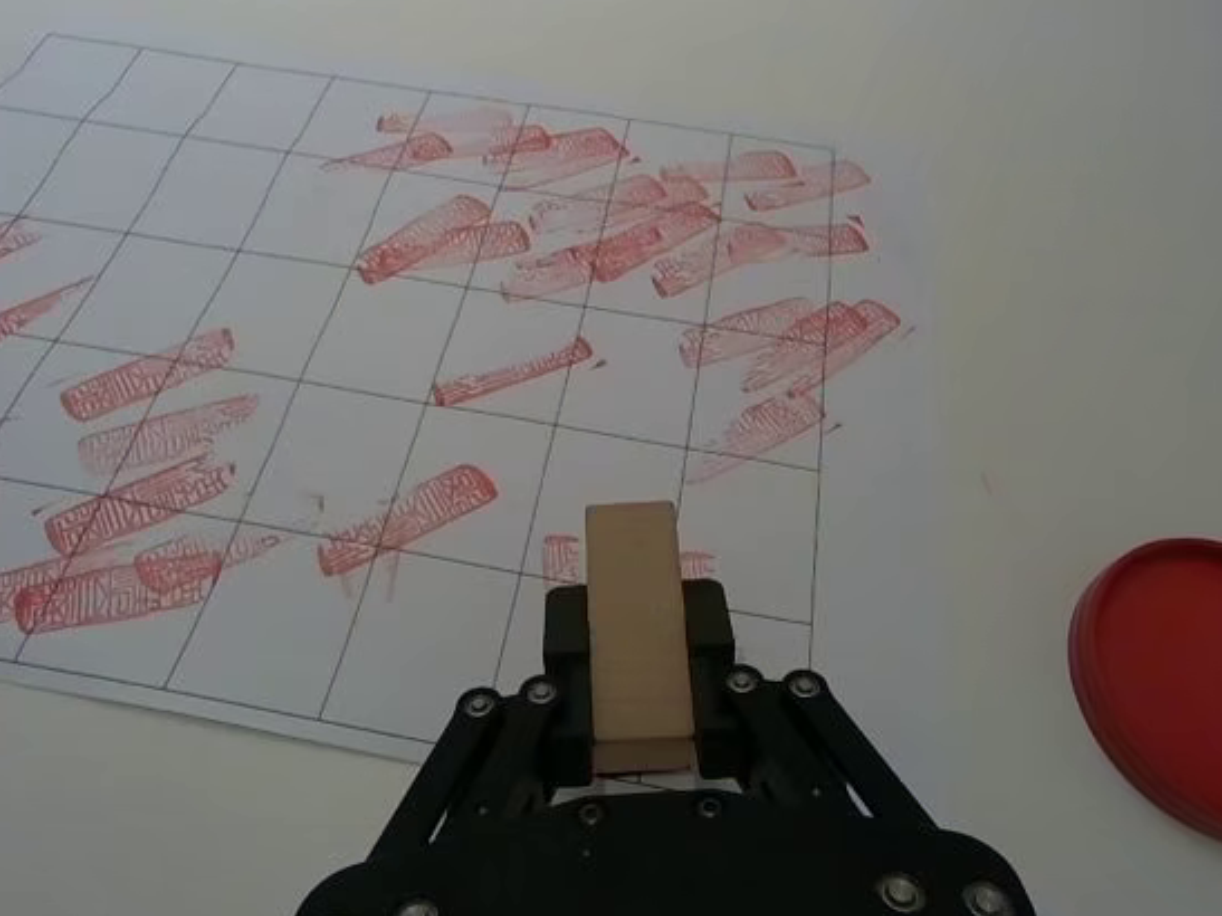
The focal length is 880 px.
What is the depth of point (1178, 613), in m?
0.200
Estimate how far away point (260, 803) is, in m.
0.175
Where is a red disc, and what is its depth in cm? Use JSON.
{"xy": [1198, 640], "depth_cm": 19.7}
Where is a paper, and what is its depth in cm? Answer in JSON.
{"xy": [284, 365], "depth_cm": 22.9}
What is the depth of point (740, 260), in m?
0.255
